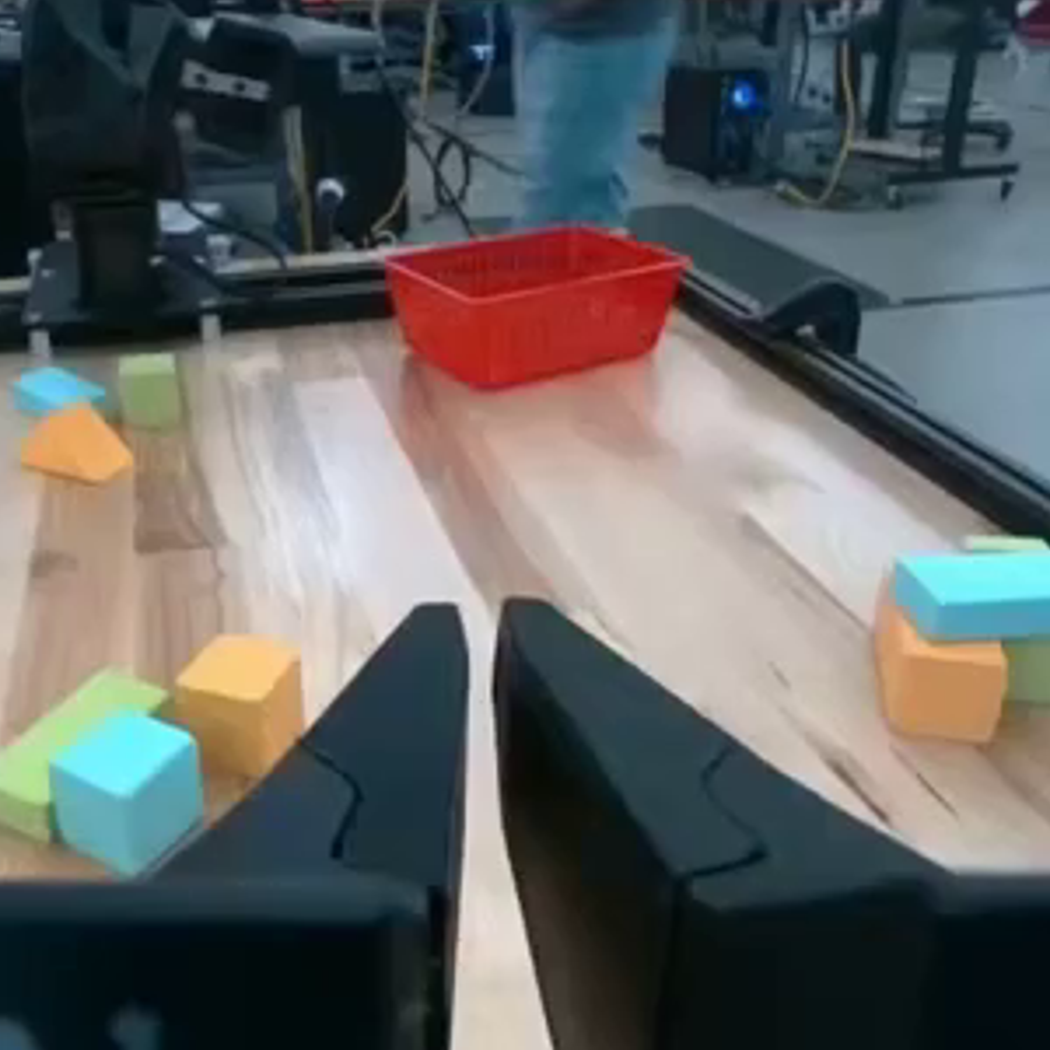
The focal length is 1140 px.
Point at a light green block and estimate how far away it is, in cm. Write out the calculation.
Position in the image: (19, 782)
Endpoints: (0, 825), (127, 675)
Span in pixels = √((127 − 0)² + (825 − 675)²) = 197 px
Physical span ≈ 6.0 cm
Distance from the camera = focal length × physical span ÷ span in pixels = 1140 × 6.0 ÷ 197 = 34.7 cm
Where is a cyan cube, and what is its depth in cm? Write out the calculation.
Position in the image: (127, 771)
Endpoints: (67, 845), (186, 737)
Span in pixels = √((186 − 67)² + (845 − 737)²) = 161 px
Physical span ≈ 4.5 cm
Distance from the camera = focal length × physical span ÷ span in pixels = 1140 × 4.5 ÷ 161 = 31.9 cm
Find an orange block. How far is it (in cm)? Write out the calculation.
Position in the image: (236, 698)
Endpoints: (238, 638), (238, 771)
Span in pixels = 771 − 638 = 133 px
Physical span ≈ 4.1 cm
Distance from the camera = focal length × physical span ÷ span in pixels = 1140 × 4.1 ÷ 133 = 35.1 cm
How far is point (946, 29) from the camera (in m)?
4.326
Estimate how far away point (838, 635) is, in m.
0.411
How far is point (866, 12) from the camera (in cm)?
442.1
